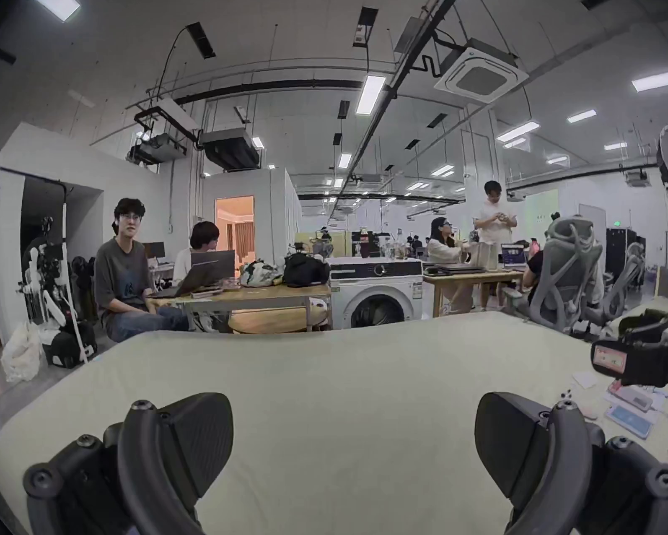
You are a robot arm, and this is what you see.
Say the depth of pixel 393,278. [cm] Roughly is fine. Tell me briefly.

Pixel 393,278 has a depth from the camera of 141 centimeters.

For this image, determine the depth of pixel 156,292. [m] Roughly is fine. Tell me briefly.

Along the camera's viewing axis, pixel 156,292 is 1.12 meters out.

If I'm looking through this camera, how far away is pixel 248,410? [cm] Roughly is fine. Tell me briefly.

The camera sees pixel 248,410 at a depth of 49 centimeters.

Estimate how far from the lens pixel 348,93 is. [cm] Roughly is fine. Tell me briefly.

Pixel 348,93 sits 550 centimeters from the camera.

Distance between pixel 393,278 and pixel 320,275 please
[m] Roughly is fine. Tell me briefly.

The 3D distance between pixel 393,278 and pixel 320,275 comes to 0.44 meters.

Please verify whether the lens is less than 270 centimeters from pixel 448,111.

No.

